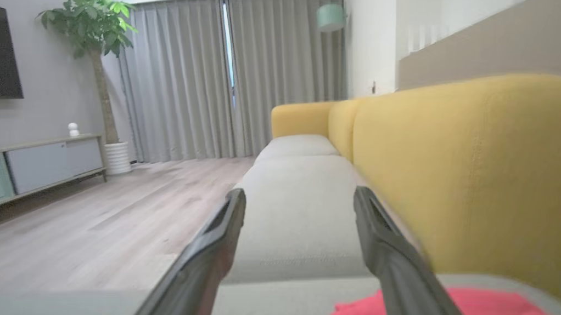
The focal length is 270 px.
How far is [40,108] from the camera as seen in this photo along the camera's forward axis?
8.306 ft

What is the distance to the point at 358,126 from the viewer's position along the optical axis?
55.27 inches

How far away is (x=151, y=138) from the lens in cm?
381.9

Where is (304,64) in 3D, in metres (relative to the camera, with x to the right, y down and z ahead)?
(0.312, -1.184, 3.520)

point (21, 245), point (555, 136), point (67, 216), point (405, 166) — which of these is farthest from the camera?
point (67, 216)

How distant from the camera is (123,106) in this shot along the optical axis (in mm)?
3680

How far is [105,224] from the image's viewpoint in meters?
1.692

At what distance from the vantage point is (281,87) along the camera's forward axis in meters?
3.589

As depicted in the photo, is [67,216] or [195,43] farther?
[195,43]

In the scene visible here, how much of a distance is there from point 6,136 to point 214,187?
169.7 cm

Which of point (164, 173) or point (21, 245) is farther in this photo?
point (164, 173)

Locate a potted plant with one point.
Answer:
[93, 26]

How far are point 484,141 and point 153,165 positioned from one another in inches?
145.75

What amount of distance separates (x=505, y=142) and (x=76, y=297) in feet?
2.476

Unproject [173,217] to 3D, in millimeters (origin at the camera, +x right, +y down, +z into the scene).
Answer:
(-675, 379, 1729)

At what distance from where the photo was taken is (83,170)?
2539 mm

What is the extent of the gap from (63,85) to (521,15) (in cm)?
351.9

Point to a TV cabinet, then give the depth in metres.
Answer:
(15, 174), 1.922 metres

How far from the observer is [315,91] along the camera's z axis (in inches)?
140.17
